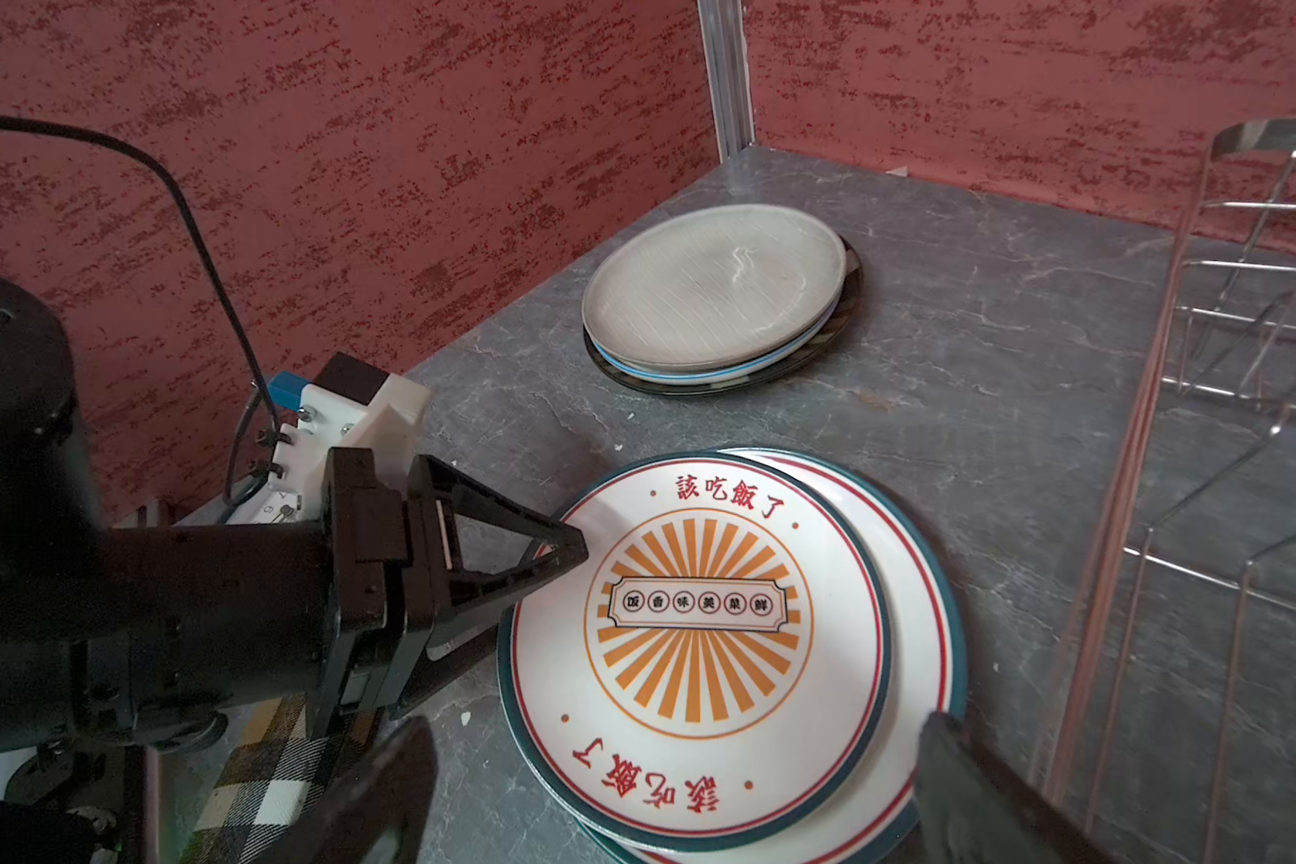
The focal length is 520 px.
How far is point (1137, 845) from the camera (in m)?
0.19
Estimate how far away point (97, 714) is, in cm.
14.3
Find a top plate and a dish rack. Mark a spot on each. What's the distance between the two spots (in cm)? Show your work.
Top plate: at (720, 282), depth ~ 42.9 cm
Dish rack: at (1246, 605), depth ~ 22.7 cm
Offset across the image ~ 28.4 cm
Depth offset = 42.9 - 22.7 = 20.2 cm
Total distance = sqrt(offset across the image**2 + depth offset**2) = sqrt(28.4**2 + 20.2**2) = 34.9 cm
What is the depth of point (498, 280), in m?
0.59
